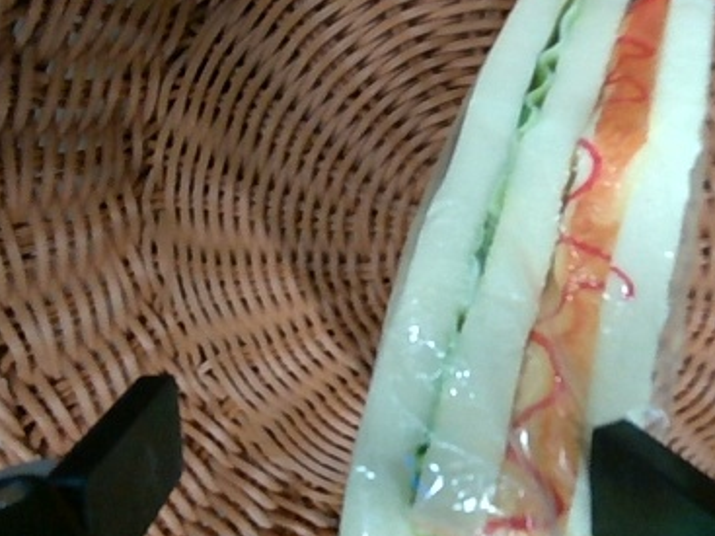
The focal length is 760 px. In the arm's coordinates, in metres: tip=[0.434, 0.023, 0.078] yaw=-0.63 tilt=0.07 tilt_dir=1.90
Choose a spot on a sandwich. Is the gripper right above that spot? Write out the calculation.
Sandwich: at (528, 297)
Where the gripper would land: (411, 412)
Gap right in the image ≈ 0.025 m
Gap up in the image ≈ 0.030 m
Image right, in the arm's axes = (cos(yaw), sin(yaw)) = (cos(-0.63), sin(-0.63)) = (0.808, -0.589)
Image up, in the arm's axes = (-sin(yaw), cos(yaw)) = (0.589, 0.808)
Move = gap right × image right + gap up × image up = 0.025 × (0.808, -0.589) + 0.030 × (0.589, 0.808) = (0.038, 0.010) m
Target = tip + move = (0.434, 0.023) + (0.038, 0.010) = (0.472, 0.033) m
Distance to move = √(0.038² + 0.010²) = 0.039 m
Lined up (within 0.02 m)? 0.039 ≥ 0.02, so no
